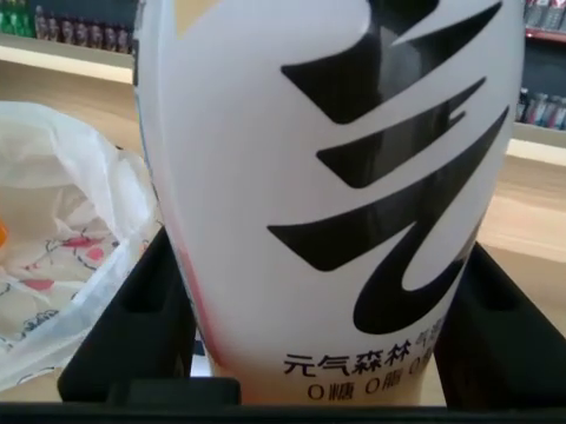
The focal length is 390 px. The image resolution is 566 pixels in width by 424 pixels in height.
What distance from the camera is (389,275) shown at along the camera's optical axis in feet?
0.220

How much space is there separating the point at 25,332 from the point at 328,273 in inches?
13.65

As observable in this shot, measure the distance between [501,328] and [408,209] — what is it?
0.036m

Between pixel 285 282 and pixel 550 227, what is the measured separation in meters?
0.610

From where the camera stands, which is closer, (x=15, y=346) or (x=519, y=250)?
(x=15, y=346)

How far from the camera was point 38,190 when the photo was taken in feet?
1.493

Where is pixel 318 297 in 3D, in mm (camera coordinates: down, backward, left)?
(15, -67, -6)

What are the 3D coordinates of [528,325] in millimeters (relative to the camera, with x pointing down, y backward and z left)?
(23, -77, -49)

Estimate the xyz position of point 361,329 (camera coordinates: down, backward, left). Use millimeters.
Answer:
(22, -72, -14)

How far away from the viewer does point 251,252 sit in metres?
0.064

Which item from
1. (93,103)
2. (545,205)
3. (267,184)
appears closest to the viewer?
(267,184)

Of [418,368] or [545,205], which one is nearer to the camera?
[418,368]

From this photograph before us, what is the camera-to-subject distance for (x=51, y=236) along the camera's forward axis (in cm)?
45.1

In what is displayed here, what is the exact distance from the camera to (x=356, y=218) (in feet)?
0.197

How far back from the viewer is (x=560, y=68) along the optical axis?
1673mm

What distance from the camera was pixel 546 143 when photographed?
0.439m

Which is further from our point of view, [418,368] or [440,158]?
[418,368]

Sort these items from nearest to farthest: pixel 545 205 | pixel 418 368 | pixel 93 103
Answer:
pixel 418 368 → pixel 545 205 → pixel 93 103

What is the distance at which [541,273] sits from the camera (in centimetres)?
52.7

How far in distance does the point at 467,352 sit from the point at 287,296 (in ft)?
0.137

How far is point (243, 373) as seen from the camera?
8.0cm

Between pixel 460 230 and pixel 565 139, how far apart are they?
505 millimetres

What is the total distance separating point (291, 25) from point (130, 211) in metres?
0.396
